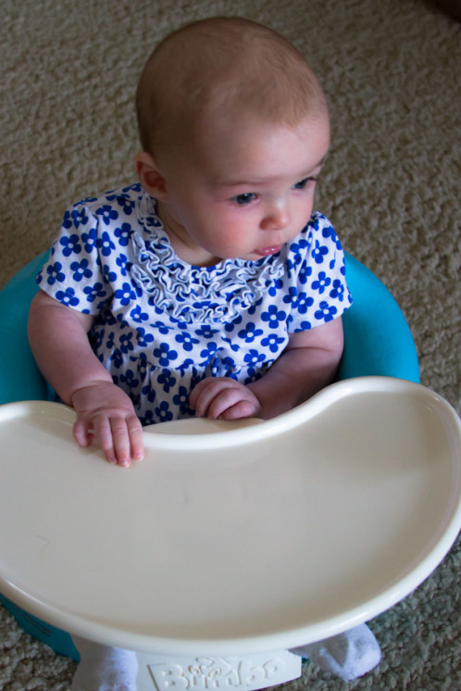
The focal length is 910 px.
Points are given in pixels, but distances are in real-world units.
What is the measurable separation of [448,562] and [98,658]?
37cm

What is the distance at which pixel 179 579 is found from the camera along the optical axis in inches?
24.4

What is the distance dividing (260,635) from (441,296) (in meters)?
0.66

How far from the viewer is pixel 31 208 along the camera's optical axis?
1195 millimetres

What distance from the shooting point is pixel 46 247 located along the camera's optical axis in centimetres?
116

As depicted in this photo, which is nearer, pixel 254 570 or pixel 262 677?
pixel 254 570

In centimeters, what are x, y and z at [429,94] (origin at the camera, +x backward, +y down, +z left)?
(-138, -37, -29)

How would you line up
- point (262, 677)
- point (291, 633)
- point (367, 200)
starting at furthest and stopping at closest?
point (367, 200) → point (262, 677) → point (291, 633)

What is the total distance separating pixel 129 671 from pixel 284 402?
0.89ft

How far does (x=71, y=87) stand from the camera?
1.34 metres

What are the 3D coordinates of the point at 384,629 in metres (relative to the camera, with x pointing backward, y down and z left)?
(-0.87, 0.27, -0.15)

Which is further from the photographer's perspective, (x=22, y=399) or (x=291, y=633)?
(x=22, y=399)

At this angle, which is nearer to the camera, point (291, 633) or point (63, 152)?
point (291, 633)

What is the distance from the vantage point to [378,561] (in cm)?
64

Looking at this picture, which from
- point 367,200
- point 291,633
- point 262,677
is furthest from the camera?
point 367,200

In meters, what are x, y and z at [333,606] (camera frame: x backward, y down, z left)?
(-0.61, 0.18, -0.07)

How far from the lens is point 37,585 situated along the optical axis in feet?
2.00

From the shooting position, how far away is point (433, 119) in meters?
1.34

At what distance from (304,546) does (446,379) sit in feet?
1.56

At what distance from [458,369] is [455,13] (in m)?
0.68

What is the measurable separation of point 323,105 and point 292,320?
0.73ft

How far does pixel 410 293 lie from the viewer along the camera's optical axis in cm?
114

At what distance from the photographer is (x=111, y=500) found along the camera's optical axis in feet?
2.18
